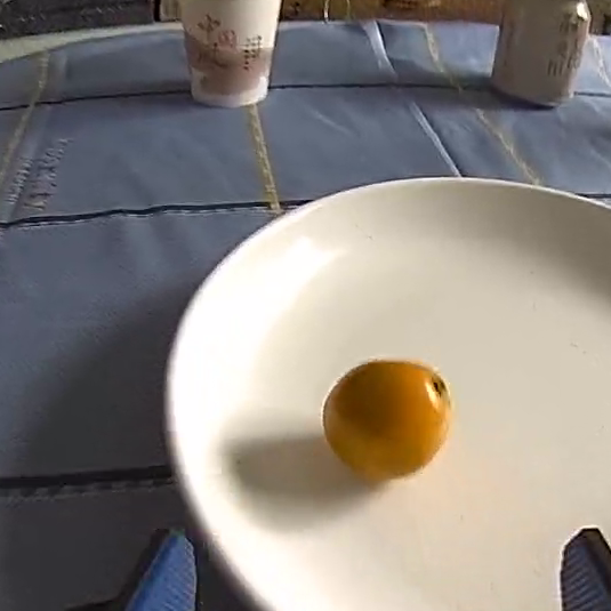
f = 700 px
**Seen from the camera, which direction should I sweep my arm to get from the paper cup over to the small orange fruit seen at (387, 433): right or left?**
right

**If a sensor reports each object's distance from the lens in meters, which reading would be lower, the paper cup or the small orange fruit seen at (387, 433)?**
the small orange fruit

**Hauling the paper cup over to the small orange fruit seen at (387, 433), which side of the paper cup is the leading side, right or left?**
right

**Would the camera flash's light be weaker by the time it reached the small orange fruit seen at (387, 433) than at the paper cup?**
no

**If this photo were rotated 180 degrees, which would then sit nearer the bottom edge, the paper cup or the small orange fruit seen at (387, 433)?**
the paper cup

